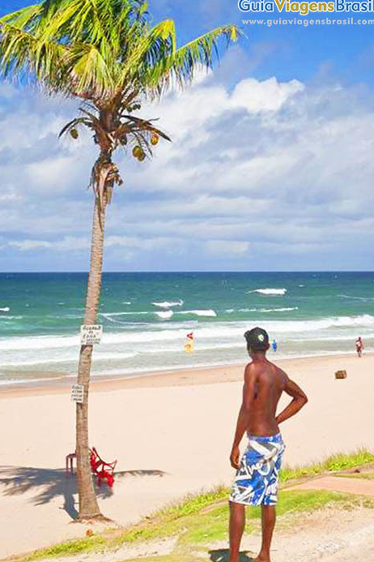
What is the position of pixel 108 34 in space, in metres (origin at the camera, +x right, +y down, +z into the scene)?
(-1.08, -3.37, 10.30)

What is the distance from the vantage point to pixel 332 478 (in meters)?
8.67

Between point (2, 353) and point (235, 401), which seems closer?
point (235, 401)

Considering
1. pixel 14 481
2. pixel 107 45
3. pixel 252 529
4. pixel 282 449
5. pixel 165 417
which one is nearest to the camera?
pixel 282 449

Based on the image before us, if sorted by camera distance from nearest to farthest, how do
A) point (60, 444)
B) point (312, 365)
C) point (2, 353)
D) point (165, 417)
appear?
point (60, 444) → point (165, 417) → point (312, 365) → point (2, 353)

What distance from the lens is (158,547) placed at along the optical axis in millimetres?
6728

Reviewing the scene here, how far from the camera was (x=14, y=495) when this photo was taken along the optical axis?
1257cm

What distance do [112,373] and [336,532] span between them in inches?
1057

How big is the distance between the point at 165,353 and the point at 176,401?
1696 cm

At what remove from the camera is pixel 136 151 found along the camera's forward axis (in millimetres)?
10740

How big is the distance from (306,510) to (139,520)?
4.16 m

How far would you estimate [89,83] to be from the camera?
9887mm

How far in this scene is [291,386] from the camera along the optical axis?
226 inches

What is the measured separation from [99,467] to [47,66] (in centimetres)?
821

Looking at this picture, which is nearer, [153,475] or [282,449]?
[282,449]

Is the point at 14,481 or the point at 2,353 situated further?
the point at 2,353

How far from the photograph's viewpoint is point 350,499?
7320 millimetres

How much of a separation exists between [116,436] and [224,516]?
11.5 m

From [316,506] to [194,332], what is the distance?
150 feet

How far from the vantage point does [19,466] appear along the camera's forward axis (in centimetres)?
1546

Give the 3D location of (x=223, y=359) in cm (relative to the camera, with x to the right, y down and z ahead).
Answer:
(181, 394, 3800)

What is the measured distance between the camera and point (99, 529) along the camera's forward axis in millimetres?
10405

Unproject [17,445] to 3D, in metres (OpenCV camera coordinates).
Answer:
(-3.96, 3.84, 17.77)
